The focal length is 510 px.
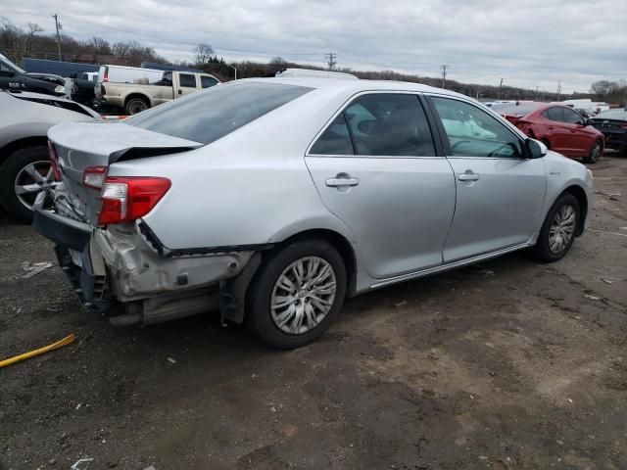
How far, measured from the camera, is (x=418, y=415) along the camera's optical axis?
2.69 m

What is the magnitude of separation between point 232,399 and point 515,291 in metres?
2.79

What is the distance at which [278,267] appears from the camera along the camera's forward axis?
2936 mm

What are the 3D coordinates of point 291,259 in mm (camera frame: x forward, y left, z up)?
(2986, 129, -147)

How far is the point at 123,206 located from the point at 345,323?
6.06 feet

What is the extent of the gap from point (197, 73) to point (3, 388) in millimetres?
20801

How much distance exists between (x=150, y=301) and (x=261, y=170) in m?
0.91

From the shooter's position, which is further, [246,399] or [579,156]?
[579,156]

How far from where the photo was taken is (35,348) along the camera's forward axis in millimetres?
3182

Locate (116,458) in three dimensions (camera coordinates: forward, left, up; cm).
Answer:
(231, 90, -102)

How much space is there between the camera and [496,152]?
426 cm

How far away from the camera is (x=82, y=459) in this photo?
2301 mm

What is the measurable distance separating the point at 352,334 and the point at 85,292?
5.67 feet

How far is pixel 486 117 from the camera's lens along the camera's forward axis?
4.33 meters

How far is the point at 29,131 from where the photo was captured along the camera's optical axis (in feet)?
17.4

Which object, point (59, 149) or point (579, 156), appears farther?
point (579, 156)

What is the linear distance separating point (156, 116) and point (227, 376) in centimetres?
194

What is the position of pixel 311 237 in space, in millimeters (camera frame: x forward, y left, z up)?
(3096, 15, -15)

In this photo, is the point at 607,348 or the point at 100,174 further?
the point at 607,348

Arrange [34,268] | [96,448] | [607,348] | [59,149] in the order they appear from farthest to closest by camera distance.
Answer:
[34,268]
[607,348]
[59,149]
[96,448]

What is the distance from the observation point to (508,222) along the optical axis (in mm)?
4387

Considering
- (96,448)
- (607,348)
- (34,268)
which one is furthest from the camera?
(34,268)

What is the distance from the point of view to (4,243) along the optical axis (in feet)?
16.5
